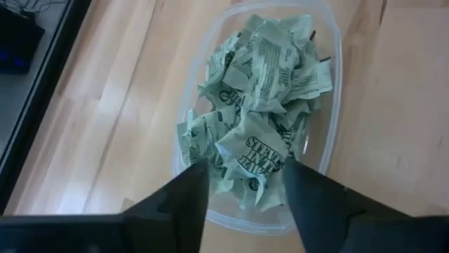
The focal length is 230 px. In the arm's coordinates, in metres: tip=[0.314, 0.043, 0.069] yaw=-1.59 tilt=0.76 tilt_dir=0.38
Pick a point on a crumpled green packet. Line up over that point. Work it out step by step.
Crumpled green packet: at (256, 152)
Where the gripper would land: (255, 172)
Offset right in the picture ~ 0.001 m
Offset up in the picture ~ 0.011 m
Picture right, in the arm's axes = (cos(yaw), sin(yaw)) = (cos(-1.59), sin(-1.59)) = (-0.019, -1.000)
Picture up, in the arm's axes = (-sin(yaw), cos(yaw)) = (1.000, -0.019)
Move = offset right * picture right + offset up * picture up = 0.001 * (-0.019, -1.000) + 0.011 * (1.000, -0.019) = (0.011, -0.001) m
Target = tip + move = (0.314, 0.043) + (0.011, -0.001) = (0.325, 0.042) m
Length of the move = sqrt(0.011**2 + (-0.001)**2) = 0.011 m
Lined up already (within 0.02 m)? 0.011 < 0.02, so yes
